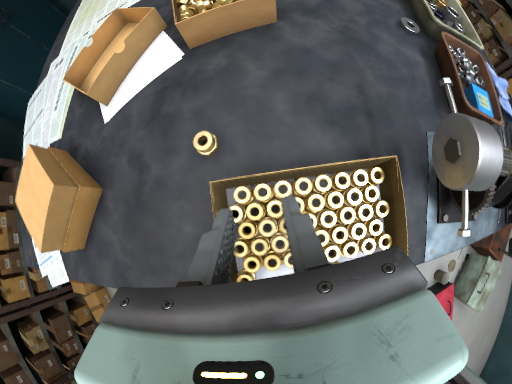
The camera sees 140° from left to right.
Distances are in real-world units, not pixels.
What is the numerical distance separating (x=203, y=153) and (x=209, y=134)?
25mm

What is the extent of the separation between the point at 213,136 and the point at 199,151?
0.98 inches

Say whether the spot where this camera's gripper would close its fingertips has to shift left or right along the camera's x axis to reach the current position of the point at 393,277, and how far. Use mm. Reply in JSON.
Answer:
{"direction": "right", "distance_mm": 38}

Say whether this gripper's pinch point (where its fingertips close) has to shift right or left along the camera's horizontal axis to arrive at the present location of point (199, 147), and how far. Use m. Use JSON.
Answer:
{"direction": "left", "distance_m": 0.067}

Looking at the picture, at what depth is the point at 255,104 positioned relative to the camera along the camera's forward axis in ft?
0.836

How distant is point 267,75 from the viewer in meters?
0.256

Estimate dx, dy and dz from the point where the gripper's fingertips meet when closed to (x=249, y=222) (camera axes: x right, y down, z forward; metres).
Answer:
(-0.008, 0.014, 0.051)

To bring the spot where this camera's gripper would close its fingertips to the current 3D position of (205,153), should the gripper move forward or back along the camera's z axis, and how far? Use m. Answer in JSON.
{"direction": "forward", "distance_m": 0.093}

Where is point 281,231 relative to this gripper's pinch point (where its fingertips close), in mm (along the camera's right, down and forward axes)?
(23, 22, 47)

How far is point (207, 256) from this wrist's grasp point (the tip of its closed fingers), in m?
0.060

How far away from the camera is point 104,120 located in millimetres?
284

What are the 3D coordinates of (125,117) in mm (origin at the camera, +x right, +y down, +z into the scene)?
(-211, -121, 279)

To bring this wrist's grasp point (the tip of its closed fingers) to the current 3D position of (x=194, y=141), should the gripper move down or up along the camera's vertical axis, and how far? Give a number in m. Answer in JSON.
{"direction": "up", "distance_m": 0.076}

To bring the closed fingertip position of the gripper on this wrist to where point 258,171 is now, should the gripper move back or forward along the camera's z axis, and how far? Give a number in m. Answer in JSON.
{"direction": "forward", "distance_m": 0.098}

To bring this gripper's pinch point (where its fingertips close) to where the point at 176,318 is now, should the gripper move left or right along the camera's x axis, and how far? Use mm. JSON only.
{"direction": "left", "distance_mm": 26}

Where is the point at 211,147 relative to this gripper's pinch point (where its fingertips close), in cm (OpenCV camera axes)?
(-5.4, -6.8, 8.6)

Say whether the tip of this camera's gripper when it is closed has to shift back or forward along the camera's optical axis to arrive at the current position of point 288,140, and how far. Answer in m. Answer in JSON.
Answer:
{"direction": "forward", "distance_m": 0.096}

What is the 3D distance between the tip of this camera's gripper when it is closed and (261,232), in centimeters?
5.4

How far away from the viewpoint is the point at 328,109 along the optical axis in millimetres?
244

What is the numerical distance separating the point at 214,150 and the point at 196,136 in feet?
0.092
